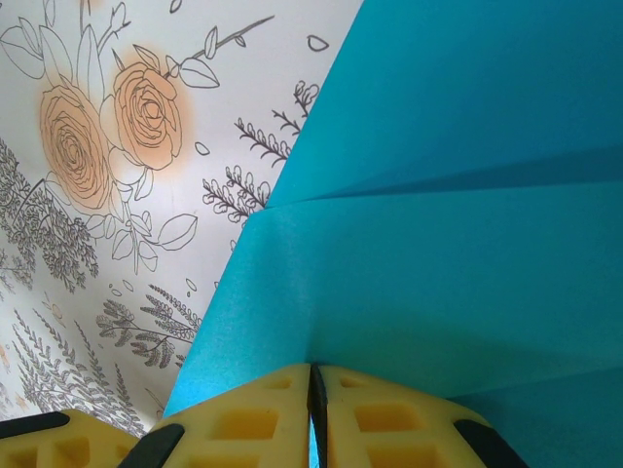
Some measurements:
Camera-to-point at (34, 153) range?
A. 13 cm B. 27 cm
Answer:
A. 13 cm
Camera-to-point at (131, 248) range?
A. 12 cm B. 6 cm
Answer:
A. 12 cm
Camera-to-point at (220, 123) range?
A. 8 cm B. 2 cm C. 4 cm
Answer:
A. 8 cm
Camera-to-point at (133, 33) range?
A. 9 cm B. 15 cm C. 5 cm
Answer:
A. 9 cm
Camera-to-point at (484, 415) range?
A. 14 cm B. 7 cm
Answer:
B. 7 cm
